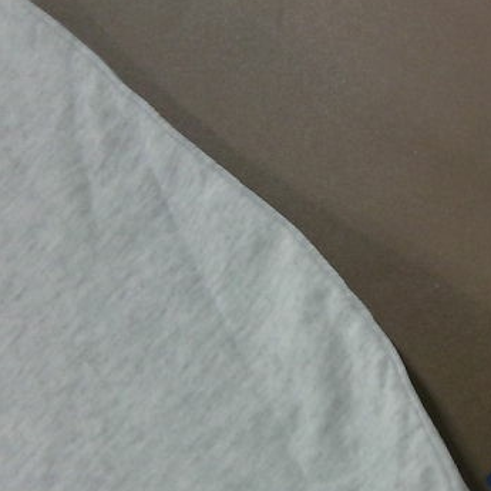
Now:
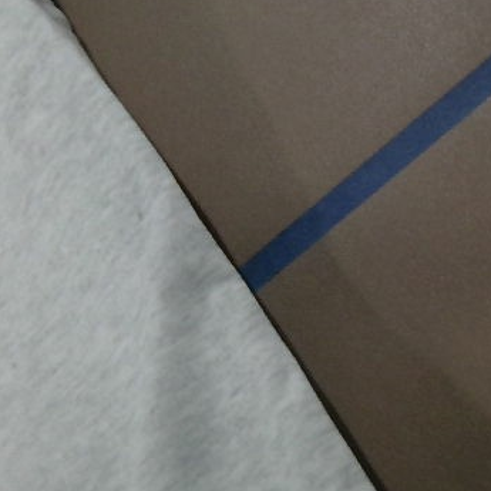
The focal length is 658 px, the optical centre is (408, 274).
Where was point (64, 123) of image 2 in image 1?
out of view
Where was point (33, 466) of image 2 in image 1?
out of view
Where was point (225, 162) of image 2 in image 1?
out of view
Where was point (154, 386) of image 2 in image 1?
out of view
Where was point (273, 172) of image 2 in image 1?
out of view
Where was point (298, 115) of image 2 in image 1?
out of view
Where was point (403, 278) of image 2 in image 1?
out of view
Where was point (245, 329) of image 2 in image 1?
out of view
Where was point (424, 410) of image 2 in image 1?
out of view
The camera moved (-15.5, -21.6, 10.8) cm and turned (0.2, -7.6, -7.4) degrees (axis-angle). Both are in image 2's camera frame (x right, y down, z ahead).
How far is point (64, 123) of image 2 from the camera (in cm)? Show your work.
In image 1: out of view, so can't triangulate
Depth ≈ 22.7 cm
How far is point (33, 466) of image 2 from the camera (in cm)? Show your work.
In image 1: out of view, so can't triangulate
Depth ≈ 21.2 cm
